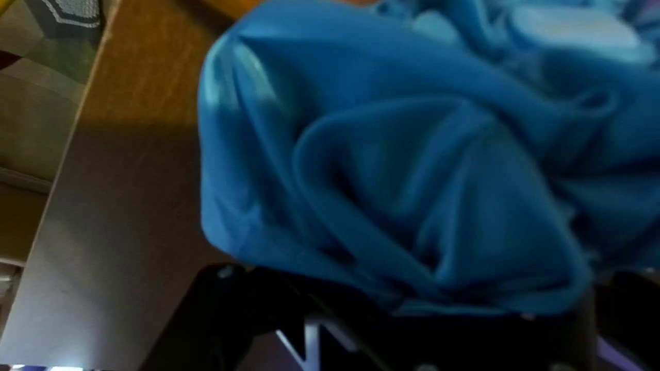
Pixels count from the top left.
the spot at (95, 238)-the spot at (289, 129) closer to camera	The spot at (289, 129)
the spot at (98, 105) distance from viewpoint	11 cm
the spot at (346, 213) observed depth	8 cm
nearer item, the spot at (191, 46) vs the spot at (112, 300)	The spot at (191, 46)
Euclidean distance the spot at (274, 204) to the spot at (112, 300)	17 cm
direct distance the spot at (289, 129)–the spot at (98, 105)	6 cm
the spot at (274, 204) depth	9 cm
